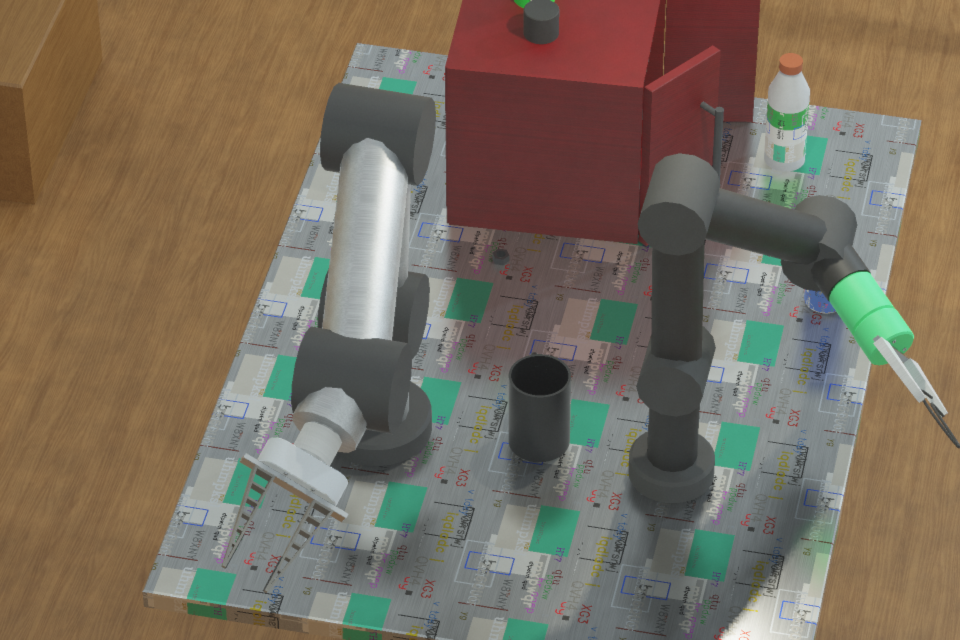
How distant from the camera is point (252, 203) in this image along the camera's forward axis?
19.109 ft

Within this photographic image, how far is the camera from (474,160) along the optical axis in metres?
4.749

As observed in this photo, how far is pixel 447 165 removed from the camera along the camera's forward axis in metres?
4.765

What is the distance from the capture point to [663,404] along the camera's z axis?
171.62 inches

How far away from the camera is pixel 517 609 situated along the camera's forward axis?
433.4 centimetres

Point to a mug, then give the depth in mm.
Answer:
(539, 407), 4449 mm

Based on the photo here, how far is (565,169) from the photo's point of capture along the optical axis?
15.535 feet

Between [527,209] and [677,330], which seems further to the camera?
[527,209]

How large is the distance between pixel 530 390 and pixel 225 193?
4.665ft

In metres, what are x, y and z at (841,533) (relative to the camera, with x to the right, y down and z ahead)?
(0.513, 0.303, 5.299)

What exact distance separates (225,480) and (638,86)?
0.710 metres

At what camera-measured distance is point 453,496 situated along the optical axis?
4.469m

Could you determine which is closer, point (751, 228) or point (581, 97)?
point (751, 228)

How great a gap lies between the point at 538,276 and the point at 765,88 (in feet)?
4.489

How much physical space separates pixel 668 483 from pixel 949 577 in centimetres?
92.5

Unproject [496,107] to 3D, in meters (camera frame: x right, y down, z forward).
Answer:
(0.021, -0.267, 4.684)

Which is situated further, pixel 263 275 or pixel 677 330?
pixel 263 275

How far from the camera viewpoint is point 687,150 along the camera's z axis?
15.572 ft
